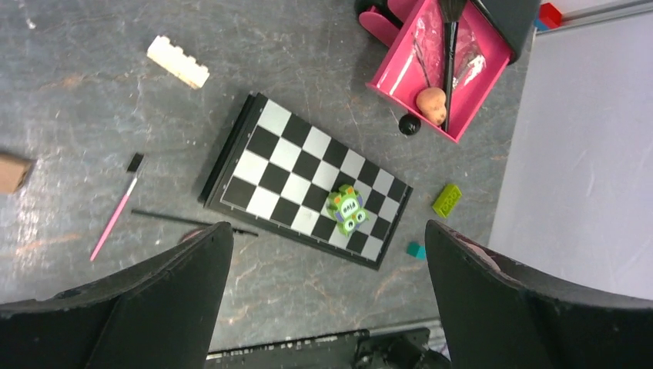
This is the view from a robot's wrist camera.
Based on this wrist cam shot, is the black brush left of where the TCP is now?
no
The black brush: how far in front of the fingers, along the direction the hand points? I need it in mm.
about 339 mm
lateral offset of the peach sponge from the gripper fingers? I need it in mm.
136 mm to the right
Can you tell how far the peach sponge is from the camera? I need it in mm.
about 441 mm
